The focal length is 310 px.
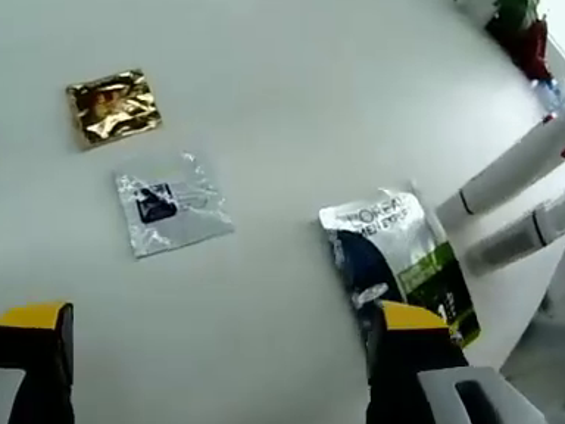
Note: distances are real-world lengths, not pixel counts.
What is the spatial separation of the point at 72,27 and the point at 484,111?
1.831 ft

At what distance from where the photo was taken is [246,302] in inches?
6.95

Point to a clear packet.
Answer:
(168,206)

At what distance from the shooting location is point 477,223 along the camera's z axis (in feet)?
0.921

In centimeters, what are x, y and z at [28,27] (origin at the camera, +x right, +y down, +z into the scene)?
(-24.0, -17.4, 18.5)

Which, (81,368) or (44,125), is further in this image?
(44,125)

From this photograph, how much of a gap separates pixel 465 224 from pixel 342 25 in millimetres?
276

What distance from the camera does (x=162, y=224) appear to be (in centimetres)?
17.5

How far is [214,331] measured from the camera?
164mm

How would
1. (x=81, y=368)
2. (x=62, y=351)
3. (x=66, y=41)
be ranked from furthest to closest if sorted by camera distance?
(x=66, y=41), (x=81, y=368), (x=62, y=351)

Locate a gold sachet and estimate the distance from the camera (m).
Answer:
[112, 108], 0.190 m

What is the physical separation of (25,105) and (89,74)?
5.8 centimetres

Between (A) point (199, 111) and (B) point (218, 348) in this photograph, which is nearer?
(B) point (218, 348)

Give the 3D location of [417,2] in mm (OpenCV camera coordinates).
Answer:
(323, -431, 524)

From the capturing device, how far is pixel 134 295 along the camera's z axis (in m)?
0.155

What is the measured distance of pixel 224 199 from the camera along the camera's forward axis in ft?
0.642

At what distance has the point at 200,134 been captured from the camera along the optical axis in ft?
0.681

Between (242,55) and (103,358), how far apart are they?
0.855ft

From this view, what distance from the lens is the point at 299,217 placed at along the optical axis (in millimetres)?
210
